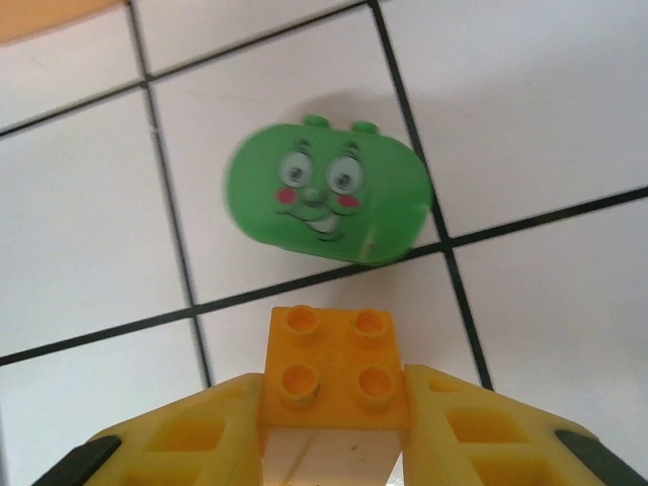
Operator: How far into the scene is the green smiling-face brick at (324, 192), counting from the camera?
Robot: 0.119m
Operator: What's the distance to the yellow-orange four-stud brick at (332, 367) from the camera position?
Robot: 0.088m
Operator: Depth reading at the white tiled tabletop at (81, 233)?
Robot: 0.169m
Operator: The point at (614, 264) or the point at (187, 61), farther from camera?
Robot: The point at (187, 61)
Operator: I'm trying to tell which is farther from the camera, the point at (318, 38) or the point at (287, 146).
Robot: The point at (318, 38)
